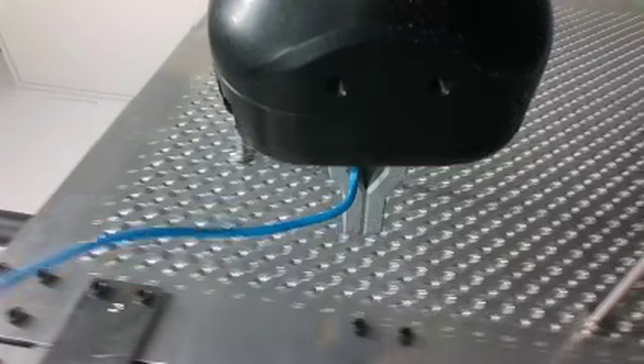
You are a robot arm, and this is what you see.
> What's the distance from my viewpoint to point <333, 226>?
Close to 0.362 m.
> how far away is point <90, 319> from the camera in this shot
Depth: 0.287 m.
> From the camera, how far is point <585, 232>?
Estimated at 0.374 m.
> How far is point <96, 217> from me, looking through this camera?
Looks like 0.353 m.
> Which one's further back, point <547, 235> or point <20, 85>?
Point <20, 85> is further away.
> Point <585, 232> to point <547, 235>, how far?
Somewhere around 0.034 m.
